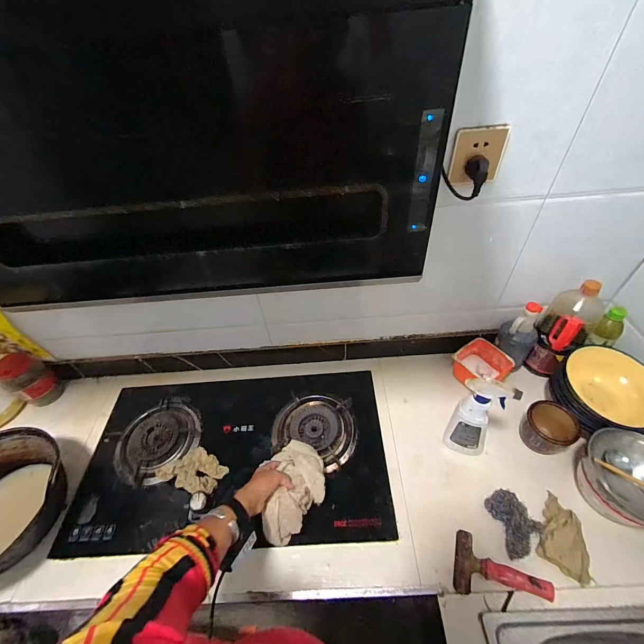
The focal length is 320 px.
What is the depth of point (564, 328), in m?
0.742
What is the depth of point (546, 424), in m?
0.682
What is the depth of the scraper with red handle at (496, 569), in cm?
58.9
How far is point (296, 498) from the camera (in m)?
0.637
